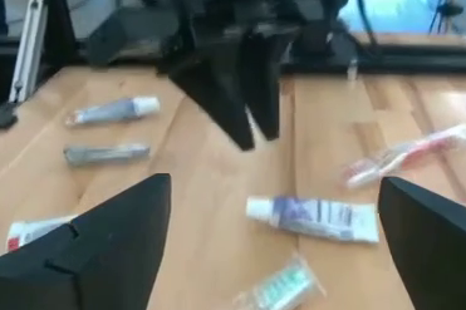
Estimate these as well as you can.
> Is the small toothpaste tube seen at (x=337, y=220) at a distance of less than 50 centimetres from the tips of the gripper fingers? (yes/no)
yes
